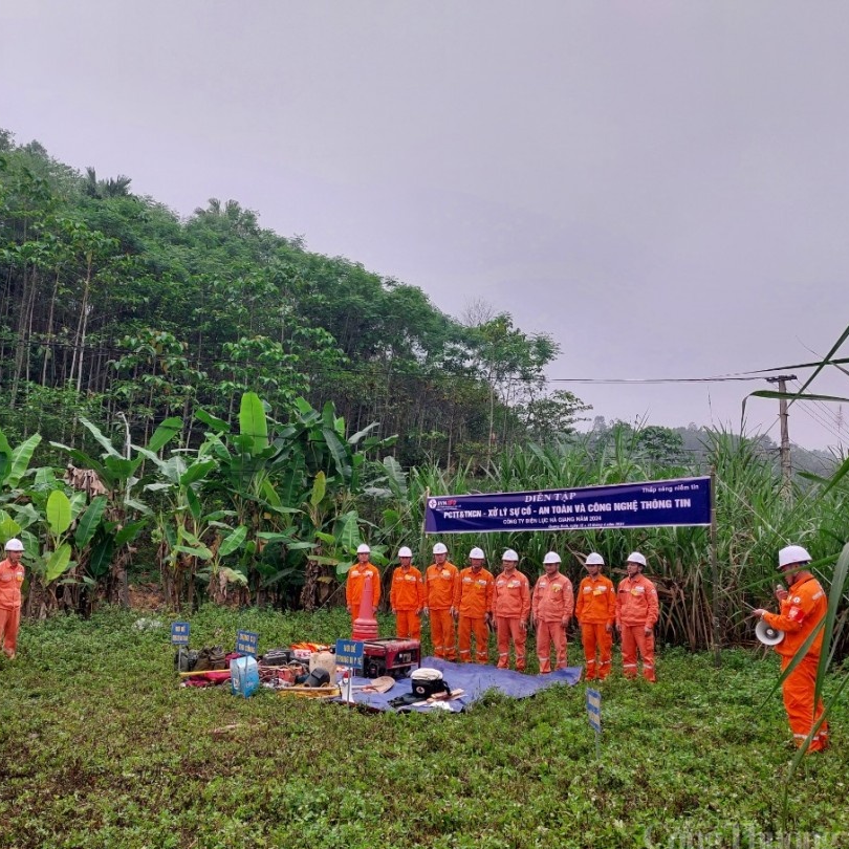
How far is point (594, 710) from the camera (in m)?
5.082
